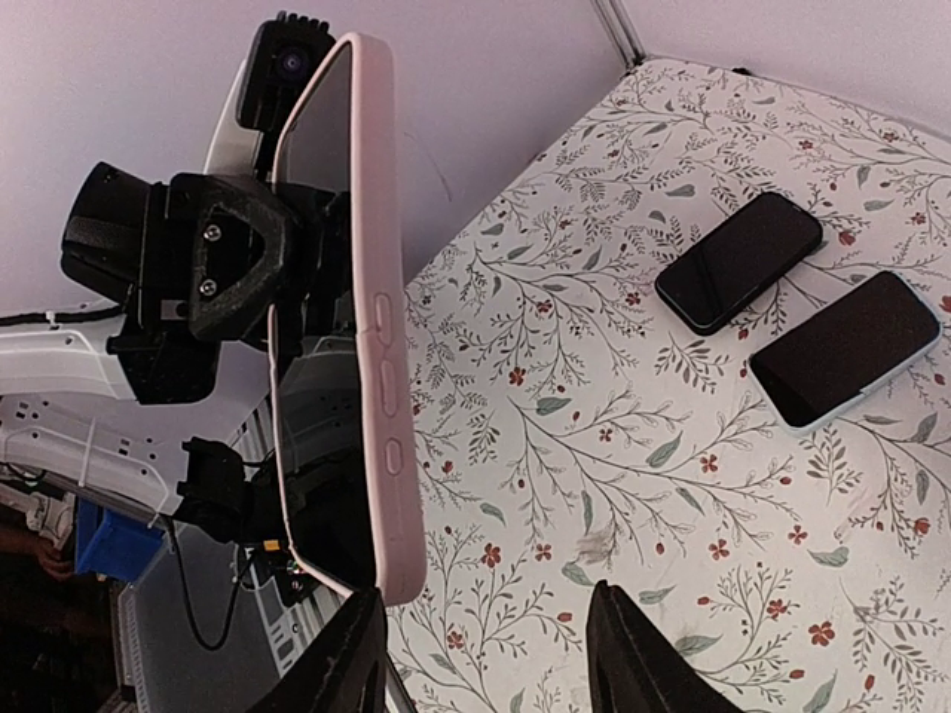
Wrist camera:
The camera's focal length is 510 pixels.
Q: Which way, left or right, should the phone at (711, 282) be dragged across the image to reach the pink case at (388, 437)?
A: left
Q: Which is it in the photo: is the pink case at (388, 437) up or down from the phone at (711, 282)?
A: down
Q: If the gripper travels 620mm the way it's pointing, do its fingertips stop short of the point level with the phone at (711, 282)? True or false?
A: false
